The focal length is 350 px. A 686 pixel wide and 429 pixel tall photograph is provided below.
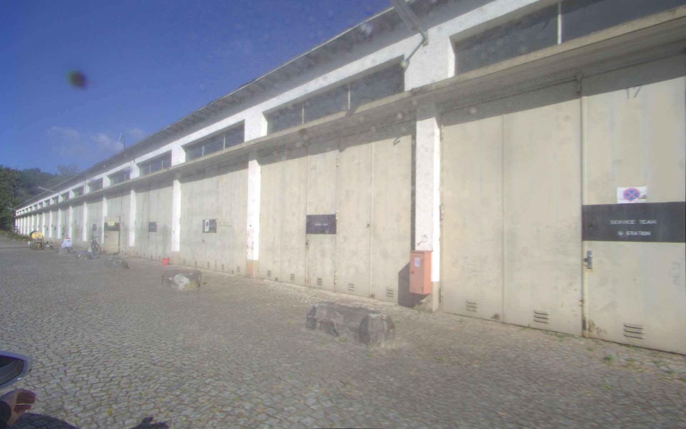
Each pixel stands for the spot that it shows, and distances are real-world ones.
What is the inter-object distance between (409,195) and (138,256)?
54.8 ft

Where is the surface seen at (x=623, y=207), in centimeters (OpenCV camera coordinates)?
(368, -18, 462)

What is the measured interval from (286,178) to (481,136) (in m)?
5.47

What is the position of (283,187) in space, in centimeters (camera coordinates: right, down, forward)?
(-167, -90, 983)

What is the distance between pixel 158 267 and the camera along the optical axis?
44.2ft

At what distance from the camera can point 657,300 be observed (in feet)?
14.3

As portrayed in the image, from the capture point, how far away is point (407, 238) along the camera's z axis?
6.95 metres

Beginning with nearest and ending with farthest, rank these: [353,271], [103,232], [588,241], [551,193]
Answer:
[588,241] < [551,193] < [353,271] < [103,232]

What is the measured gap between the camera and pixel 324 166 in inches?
342

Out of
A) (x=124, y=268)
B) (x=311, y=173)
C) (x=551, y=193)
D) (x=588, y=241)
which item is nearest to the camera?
(x=588, y=241)

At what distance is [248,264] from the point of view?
418 inches

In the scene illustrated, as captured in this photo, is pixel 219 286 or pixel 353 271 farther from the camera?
pixel 219 286

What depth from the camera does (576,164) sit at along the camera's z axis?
5017 millimetres

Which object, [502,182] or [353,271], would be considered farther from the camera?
[353,271]

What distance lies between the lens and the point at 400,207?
707 cm

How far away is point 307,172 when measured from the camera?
359 inches

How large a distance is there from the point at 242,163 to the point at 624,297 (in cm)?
1014

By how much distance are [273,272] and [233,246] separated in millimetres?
2394

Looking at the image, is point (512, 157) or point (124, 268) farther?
point (124, 268)

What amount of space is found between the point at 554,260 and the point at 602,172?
1.33 m

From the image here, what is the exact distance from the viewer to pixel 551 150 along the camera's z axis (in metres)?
5.23

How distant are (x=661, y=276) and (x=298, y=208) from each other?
7.18 meters

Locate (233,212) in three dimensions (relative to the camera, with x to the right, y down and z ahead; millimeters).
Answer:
(-3680, -262, 11713)
